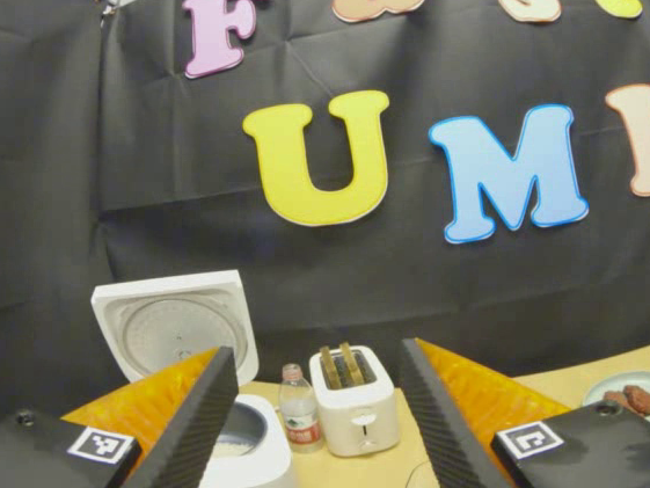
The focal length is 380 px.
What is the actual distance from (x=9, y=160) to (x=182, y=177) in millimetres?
480

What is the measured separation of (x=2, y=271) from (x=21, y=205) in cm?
19.8

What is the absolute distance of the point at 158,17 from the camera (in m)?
0.87

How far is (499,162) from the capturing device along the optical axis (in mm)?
715

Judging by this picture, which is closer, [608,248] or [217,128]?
[608,248]

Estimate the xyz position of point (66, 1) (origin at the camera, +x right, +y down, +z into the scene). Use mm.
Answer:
(-845, -838, 717)

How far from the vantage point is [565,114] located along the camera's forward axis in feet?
2.14

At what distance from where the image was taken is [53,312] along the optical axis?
0.76 m

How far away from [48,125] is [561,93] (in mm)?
1317

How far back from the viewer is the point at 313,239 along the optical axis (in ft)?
2.77

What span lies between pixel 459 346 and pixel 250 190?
0.65m

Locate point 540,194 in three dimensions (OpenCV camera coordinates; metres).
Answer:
(0.470, -0.105, 0.703)

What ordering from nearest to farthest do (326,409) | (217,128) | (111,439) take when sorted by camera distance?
1. (111,439)
2. (326,409)
3. (217,128)

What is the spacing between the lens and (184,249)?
2.994 feet

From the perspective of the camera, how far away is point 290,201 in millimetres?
835

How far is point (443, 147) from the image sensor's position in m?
0.74

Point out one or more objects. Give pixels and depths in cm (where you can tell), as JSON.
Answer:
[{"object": "white toaster", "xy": [356, 416], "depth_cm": 53.8}, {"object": "small bottle", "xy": [298, 423], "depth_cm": 59.5}, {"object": "white rice cooker", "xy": [254, 472]}]

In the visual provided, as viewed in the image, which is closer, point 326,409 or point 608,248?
point 326,409
